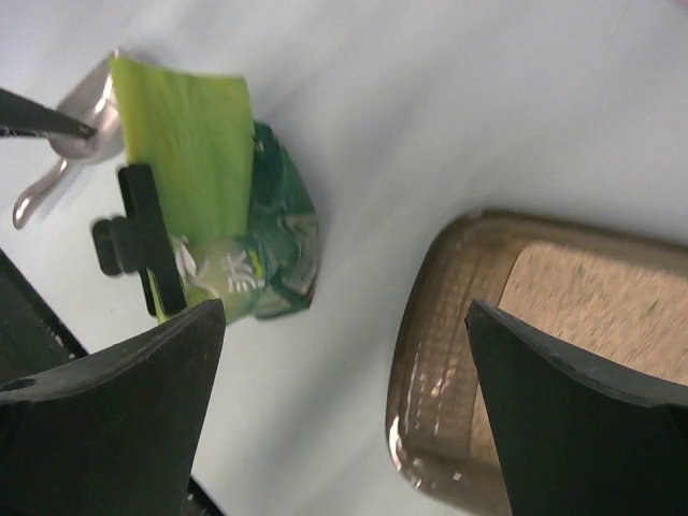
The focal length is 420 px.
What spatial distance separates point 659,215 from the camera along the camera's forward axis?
0.403 m

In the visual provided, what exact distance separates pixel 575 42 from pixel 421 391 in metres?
0.381

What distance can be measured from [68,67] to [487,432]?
24.53 inches

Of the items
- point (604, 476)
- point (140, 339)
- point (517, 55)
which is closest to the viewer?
point (604, 476)

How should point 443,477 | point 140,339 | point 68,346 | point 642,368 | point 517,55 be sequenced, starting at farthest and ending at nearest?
point 68,346 > point 517,55 > point 642,368 > point 443,477 > point 140,339

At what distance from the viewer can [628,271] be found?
39.9 cm

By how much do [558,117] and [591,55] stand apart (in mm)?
72

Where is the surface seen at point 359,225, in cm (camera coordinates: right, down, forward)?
(1.1, -3.8, 44.7)

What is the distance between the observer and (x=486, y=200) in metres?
0.428

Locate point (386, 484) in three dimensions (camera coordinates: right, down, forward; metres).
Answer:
(0.038, 0.228, 0.426)

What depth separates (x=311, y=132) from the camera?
1.511ft

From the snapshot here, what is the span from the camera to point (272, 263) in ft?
1.103

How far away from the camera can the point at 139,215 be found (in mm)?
261

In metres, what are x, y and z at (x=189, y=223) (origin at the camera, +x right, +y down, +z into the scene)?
(-0.112, -0.027, 0.295)

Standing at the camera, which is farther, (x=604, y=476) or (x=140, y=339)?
(x=140, y=339)

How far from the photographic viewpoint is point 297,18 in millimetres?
471

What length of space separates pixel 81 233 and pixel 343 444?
0.390 m

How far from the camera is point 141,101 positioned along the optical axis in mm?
271

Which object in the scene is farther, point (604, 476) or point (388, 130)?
point (388, 130)

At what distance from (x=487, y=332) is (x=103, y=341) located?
0.487 metres

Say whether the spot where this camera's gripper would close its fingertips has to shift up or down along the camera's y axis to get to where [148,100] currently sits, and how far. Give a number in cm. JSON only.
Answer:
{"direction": "up", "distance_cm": 12.3}

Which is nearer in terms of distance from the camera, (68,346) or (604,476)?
(604,476)

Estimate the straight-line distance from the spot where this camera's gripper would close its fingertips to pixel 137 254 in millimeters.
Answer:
169

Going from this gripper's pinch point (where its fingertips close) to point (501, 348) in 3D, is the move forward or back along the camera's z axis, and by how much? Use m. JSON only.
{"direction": "back", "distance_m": 0.031}

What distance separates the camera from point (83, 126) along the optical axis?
27.3cm

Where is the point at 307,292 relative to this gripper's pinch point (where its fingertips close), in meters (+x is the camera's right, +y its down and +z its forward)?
(-0.040, 0.016, 0.280)

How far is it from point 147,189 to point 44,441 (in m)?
0.234
